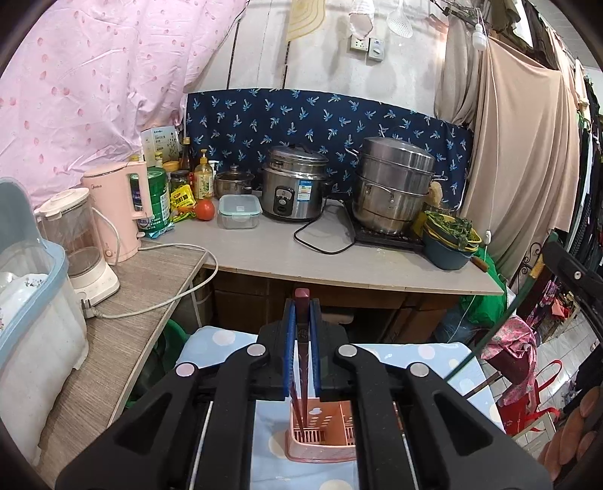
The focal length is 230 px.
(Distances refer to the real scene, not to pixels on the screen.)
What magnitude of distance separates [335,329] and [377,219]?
2.420ft

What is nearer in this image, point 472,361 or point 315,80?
point 472,361

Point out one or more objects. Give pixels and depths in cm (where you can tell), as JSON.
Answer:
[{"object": "dark red chopstick", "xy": [302, 362]}, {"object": "pink holder", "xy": [320, 434], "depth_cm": 27.7}]

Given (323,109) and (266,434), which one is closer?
(266,434)

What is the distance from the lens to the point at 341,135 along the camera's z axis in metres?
0.956

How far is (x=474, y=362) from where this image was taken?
401 mm

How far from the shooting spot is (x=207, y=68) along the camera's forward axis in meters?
0.867

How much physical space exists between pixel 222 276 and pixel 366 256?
481 mm

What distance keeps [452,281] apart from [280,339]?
78.8 centimetres

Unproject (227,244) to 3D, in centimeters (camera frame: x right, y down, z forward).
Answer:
(-22.9, 0.1, 68.3)

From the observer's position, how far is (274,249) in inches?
27.39

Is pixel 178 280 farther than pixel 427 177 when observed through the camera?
No

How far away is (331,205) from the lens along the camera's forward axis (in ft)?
3.600

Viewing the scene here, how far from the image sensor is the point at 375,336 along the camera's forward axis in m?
0.995

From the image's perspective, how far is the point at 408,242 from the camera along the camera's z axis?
0.792 m

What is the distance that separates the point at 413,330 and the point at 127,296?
104.4 centimetres

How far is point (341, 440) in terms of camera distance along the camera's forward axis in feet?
0.673

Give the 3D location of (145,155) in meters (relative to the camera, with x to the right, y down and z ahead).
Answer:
(-0.655, -0.370, 0.753)
